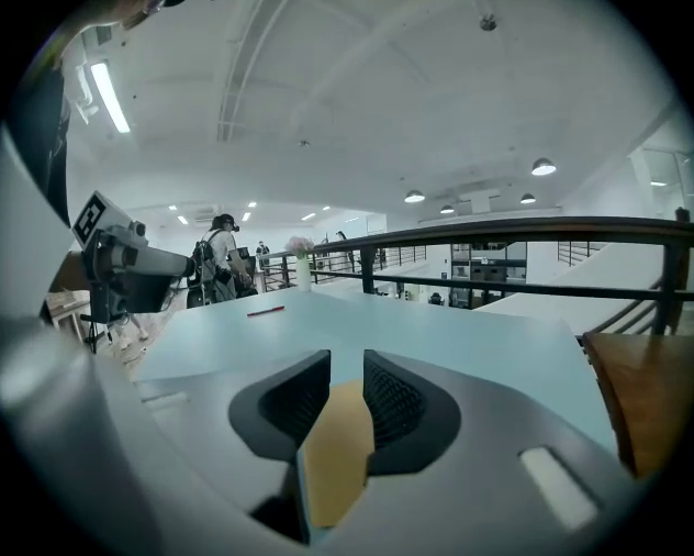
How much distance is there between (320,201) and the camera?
13.105 ft

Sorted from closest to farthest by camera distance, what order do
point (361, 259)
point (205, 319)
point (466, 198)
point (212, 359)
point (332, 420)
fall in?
point (332, 420) → point (212, 359) → point (205, 319) → point (361, 259) → point (466, 198)

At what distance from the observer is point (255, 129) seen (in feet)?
7.531

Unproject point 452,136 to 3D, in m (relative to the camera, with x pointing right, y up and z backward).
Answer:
(2.446, 3.219, -2.712)

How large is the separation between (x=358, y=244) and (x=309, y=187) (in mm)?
3535

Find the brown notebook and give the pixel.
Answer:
(336, 446)

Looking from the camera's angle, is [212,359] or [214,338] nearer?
[212,359]

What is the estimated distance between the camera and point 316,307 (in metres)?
0.648

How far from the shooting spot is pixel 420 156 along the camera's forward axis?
11.829 feet

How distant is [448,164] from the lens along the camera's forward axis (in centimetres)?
380.5

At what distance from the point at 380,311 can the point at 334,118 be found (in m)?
3.647

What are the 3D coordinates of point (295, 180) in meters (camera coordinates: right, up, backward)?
(-1.200, 2.268, -3.470)

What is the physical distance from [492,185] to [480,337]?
22.682 feet

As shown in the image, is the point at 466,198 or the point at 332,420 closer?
the point at 332,420

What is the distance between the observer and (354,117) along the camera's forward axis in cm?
239.2

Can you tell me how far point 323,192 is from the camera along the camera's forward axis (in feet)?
12.903

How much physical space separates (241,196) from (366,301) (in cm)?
383.5

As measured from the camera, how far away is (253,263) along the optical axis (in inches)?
89.70
